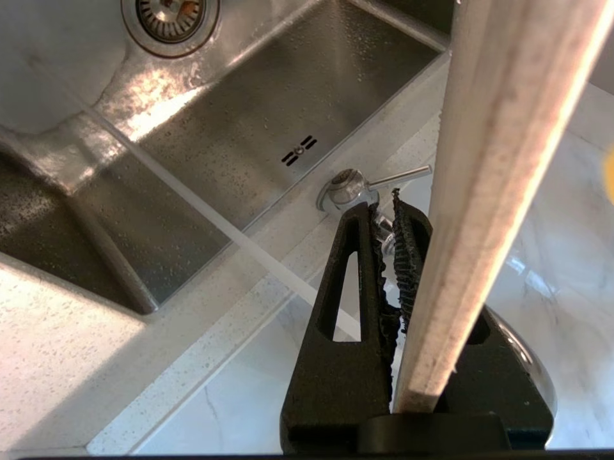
Estimate depth: the point at x=172, y=243. Use cm. Round it.
Answer: That's 48cm.
Estimate depth: the point at x=225, y=362. Use cm. Round it.
Answer: That's 52cm.
Estimate depth: the point at x=316, y=262. Use cm. Round it.
Answer: That's 55cm.
Estimate depth: the point at x=110, y=328. Use cm. Round it.
Answer: That's 40cm.
Estimate depth: the point at x=542, y=295. Use cm. Round it.
Answer: That's 50cm.
Estimate depth: the point at x=141, y=121. Use cm. Round it.
Answer: That's 52cm.
Tell me the distance between the camera and the point at x=598, y=187. Use cm. Round it.
Answer: 55cm, roughly.
What distance separates the point at x=598, y=187 from the point at x=316, y=262? Use cm. Round it.
Answer: Close to 42cm.
